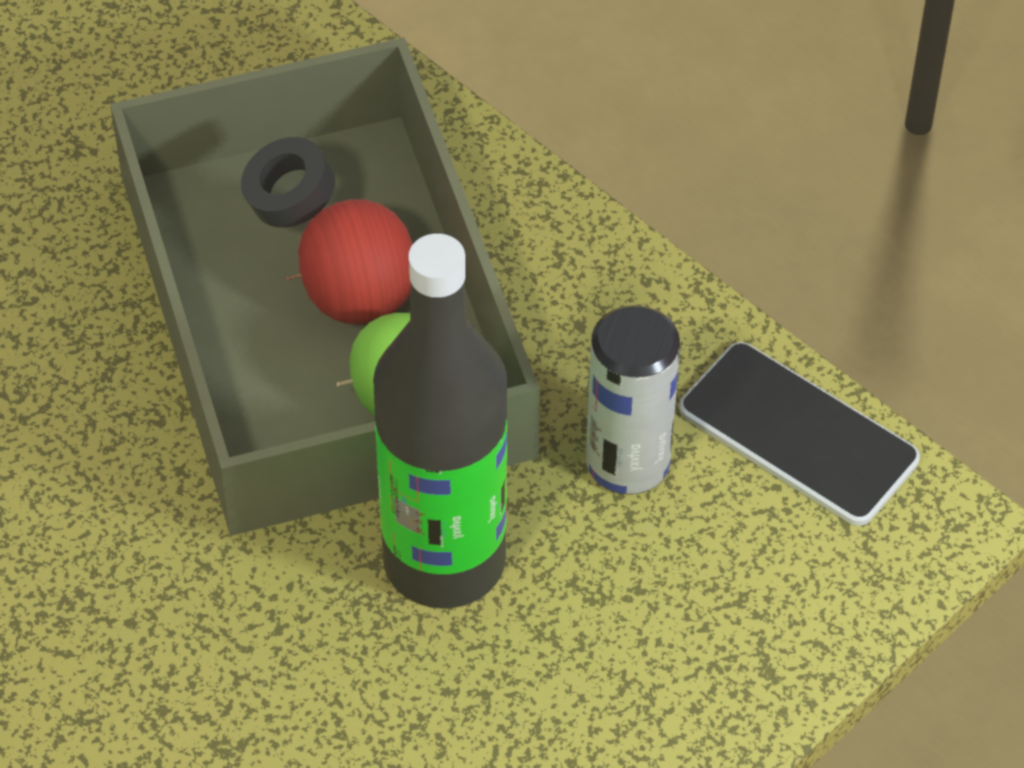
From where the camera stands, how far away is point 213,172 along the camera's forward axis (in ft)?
6.76

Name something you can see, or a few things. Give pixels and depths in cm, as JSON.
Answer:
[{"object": "can", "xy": [632, 398], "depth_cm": 182.7}, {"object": "bottle", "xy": [441, 441], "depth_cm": 172.1}]

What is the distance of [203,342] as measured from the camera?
1.98 metres

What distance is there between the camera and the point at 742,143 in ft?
10.03

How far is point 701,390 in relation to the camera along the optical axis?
6.407 feet

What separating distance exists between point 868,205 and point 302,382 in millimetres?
1170

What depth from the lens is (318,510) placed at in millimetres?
1904

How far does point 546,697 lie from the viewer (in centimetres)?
183.2

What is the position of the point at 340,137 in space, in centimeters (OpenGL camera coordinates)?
(-11.6, 16.7, -208.0)

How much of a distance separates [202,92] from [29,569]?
34.4 cm

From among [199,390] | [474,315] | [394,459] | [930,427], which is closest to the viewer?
[394,459]

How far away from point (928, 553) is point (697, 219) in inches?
44.99

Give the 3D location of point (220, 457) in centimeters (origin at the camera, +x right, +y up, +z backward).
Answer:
(-17.5, -4.4, -184.1)

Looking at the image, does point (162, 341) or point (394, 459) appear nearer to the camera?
point (394, 459)

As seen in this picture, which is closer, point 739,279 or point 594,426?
point 594,426

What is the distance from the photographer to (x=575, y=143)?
3056 millimetres

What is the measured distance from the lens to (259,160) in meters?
1.98

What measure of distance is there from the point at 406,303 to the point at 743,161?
1100mm
